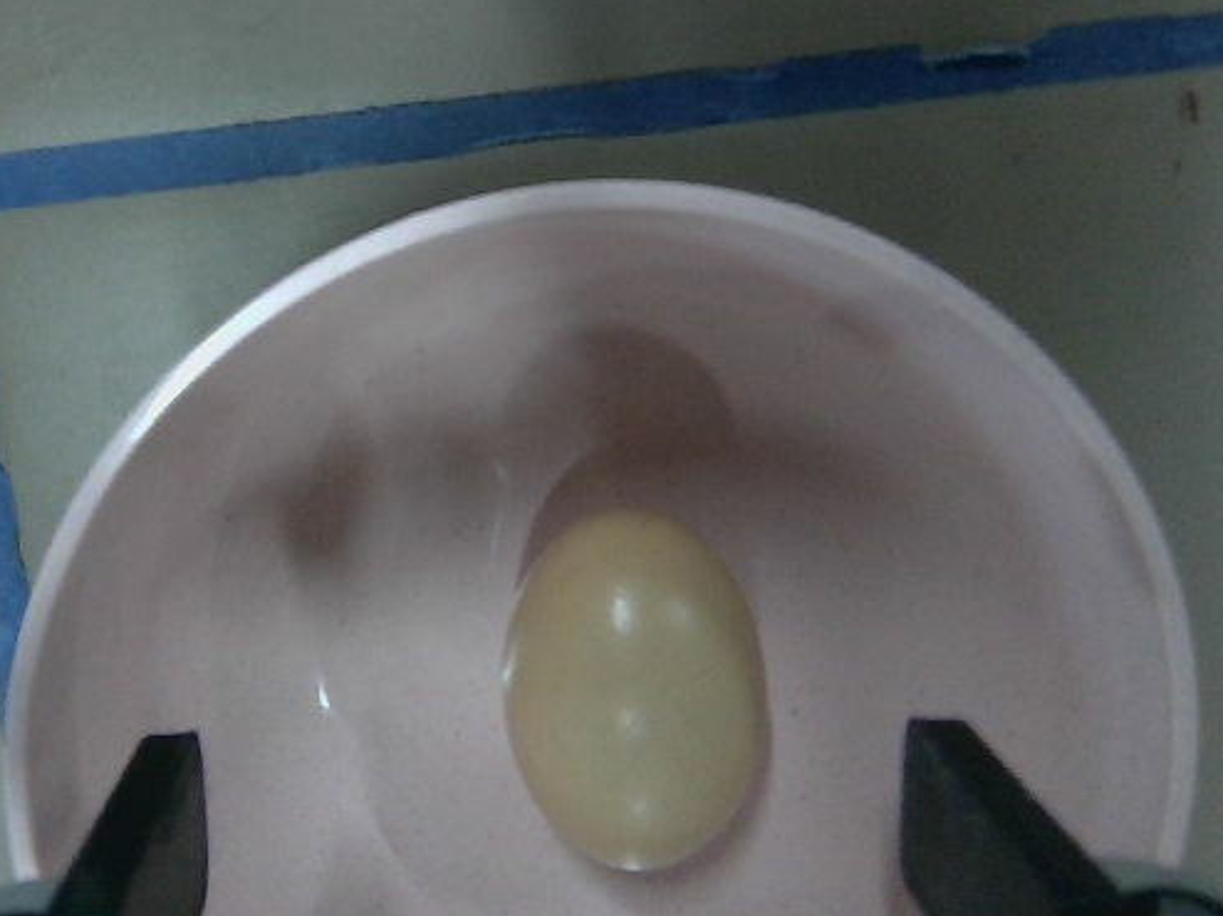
Query: Is the width of the egg above 17 millimetres?
Result: Yes
Query: Can you tell how far the egg is from the camera? (Unit: millimeters) Roughly is fine.
Result: 175
Query: Please estimate how far the egg near <632, 654> lies from the pink bowl near <290, 553>. (Unit: millimeters) Roughly is fine.
Result: 61
Query: How far is the pink bowl from me, looking through this camera? (Unit: millimeters) Roughly is fine.
Result: 197
